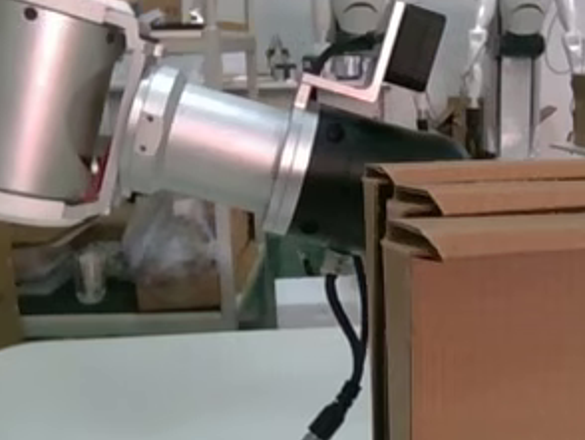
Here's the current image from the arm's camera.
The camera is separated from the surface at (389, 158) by 40 cm.
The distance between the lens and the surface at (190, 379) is 72 cm.
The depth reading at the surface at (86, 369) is 76 cm.
